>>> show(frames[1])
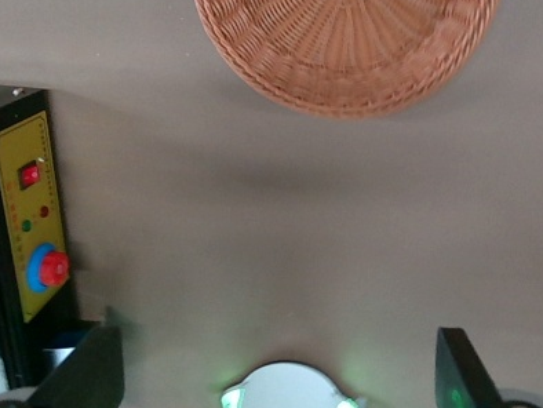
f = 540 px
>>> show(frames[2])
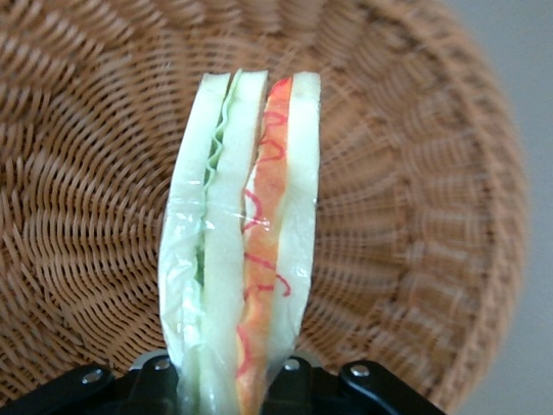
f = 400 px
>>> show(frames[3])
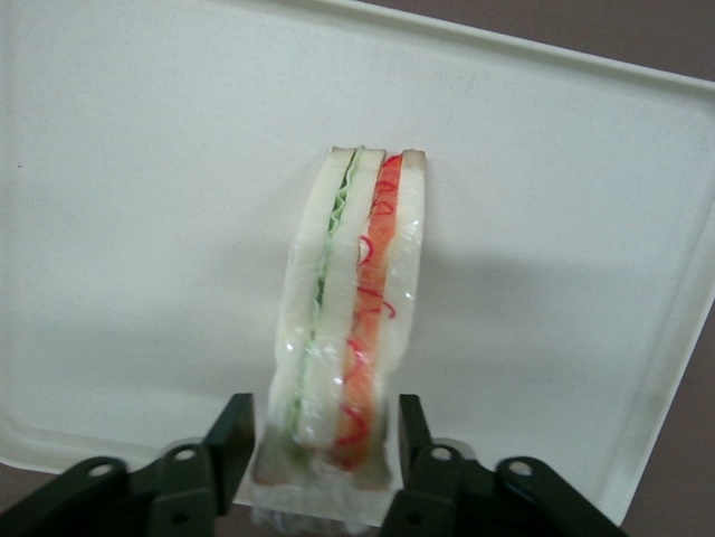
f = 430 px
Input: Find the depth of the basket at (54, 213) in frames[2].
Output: 8.6 inches
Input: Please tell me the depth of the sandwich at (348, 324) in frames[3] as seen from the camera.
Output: 5.6 inches
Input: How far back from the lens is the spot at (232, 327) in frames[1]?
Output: 29.6 inches
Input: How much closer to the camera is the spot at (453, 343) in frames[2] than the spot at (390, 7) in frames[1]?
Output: 12.6 inches
